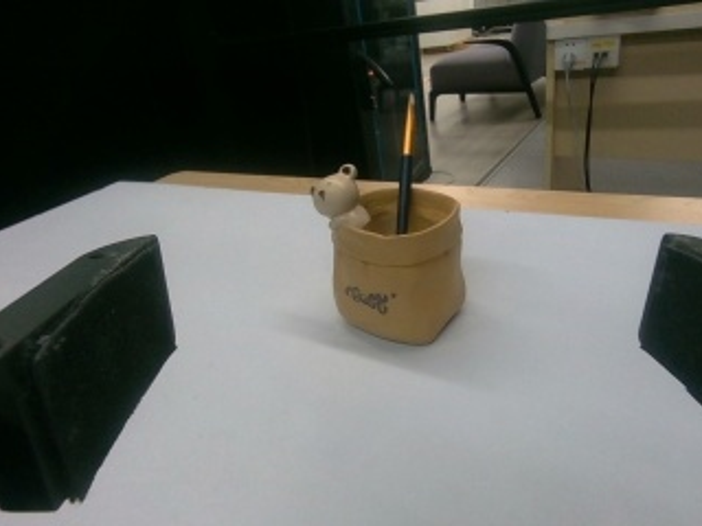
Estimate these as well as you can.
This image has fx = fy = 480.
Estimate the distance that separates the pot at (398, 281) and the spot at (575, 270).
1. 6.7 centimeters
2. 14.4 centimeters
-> 2
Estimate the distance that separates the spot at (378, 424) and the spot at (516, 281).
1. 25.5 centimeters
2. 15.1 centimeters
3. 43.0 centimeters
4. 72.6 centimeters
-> 2
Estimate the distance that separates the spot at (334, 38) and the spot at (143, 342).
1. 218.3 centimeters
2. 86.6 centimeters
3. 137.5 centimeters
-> 3
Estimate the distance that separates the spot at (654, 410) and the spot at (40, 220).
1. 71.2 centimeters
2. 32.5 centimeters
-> 1
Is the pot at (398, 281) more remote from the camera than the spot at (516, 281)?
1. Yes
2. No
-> 2
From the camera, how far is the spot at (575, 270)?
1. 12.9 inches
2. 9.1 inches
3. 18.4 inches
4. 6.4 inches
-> 1
